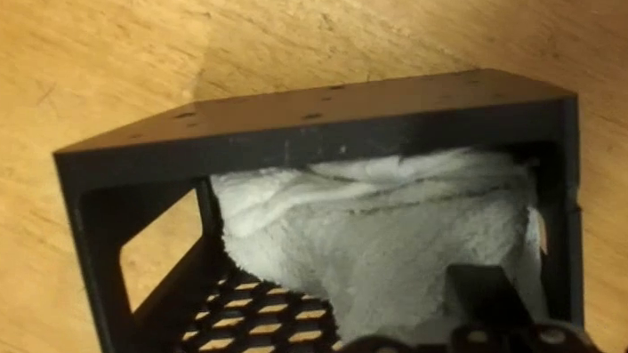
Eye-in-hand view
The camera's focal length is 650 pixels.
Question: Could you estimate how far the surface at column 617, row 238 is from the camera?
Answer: Approximately 294 millimetres.

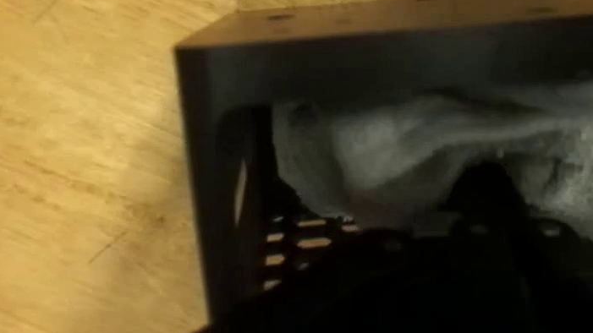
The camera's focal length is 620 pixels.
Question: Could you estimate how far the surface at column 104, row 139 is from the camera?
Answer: Approximately 238 millimetres.

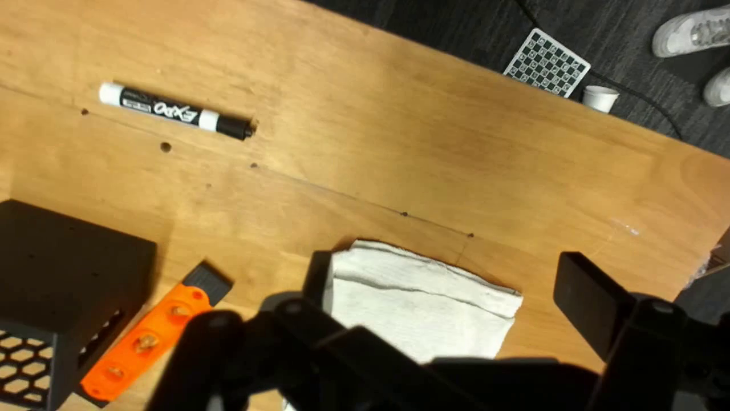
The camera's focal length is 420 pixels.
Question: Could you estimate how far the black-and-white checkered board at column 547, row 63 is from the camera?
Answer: Approximately 1254 millimetres.

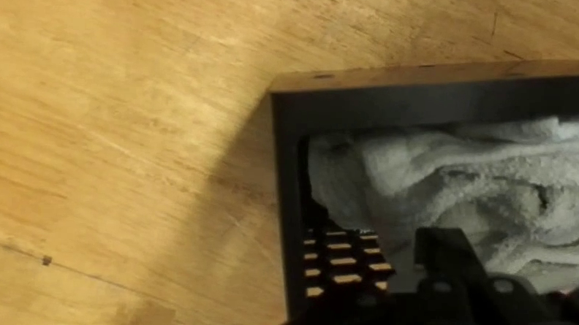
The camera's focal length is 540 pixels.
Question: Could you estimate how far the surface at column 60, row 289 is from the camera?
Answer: Approximately 285 millimetres.

